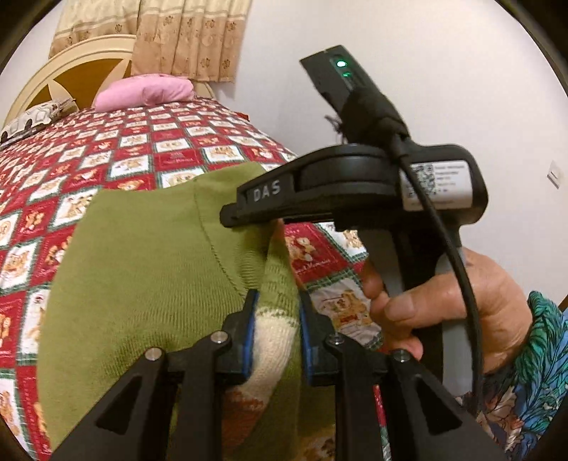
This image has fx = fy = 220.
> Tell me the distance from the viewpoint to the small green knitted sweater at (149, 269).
From the lens, the small green knitted sweater at (149, 269) is about 0.132 metres away.
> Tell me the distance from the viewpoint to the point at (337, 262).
From the lens, the point at (337, 262) is about 0.247 metres away.
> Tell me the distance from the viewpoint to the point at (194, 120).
From the lens, the point at (194, 120) is about 0.593 metres away.
